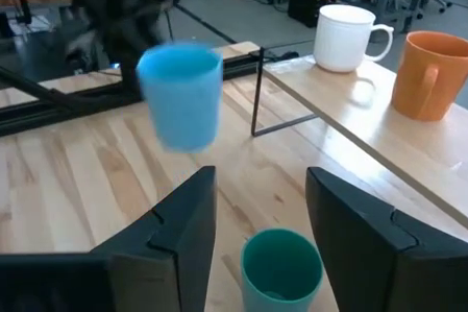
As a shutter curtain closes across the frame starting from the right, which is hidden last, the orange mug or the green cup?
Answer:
the green cup
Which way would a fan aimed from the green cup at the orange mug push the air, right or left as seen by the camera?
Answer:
right
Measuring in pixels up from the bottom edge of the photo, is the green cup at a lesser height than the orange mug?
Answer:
yes
